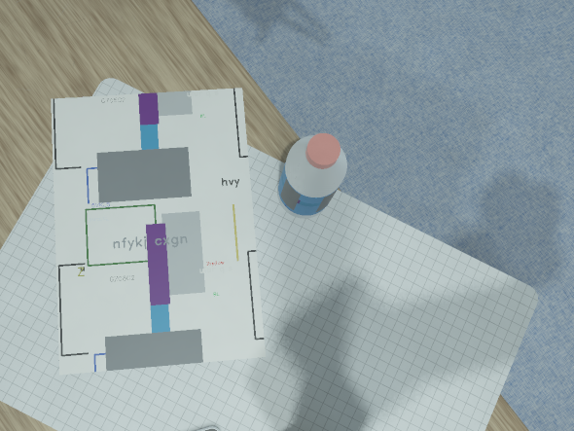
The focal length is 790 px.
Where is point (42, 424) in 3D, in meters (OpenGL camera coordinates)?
(-0.244, -0.209, -0.781)

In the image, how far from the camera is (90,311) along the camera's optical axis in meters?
0.809

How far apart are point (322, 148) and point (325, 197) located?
0.256 ft

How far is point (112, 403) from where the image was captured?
791 mm

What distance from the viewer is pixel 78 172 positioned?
33.06 inches

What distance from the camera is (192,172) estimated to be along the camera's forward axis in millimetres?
852

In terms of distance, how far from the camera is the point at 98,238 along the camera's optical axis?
82.6 centimetres

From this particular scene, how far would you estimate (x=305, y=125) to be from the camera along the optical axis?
152.9 cm

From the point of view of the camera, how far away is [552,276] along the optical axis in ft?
4.947

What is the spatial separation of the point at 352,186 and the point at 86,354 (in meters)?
0.809

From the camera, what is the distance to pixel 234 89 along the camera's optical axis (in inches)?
34.54

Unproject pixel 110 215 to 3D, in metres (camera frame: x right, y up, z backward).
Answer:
(-0.188, 0.000, -0.833)

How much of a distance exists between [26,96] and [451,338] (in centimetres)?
52.7

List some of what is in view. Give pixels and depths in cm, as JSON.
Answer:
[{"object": "bottle", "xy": [311, 175], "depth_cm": 72.9}]

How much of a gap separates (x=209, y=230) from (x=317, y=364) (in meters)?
0.181
